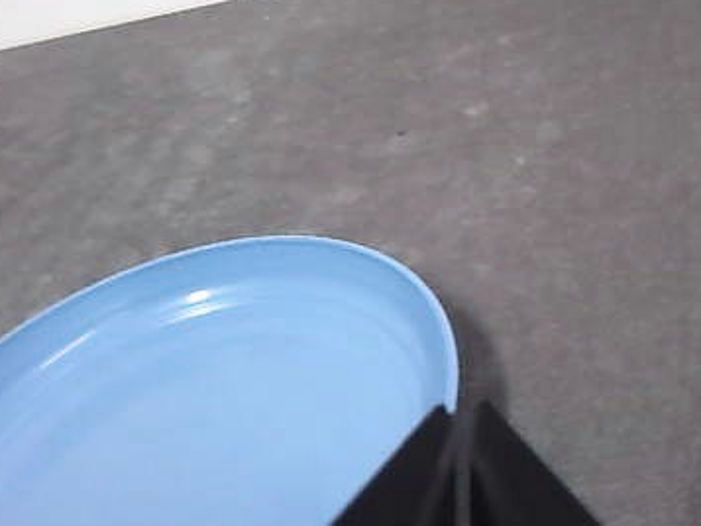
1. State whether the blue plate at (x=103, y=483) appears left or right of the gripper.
left
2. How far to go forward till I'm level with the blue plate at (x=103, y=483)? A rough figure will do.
roughly 14 centimeters
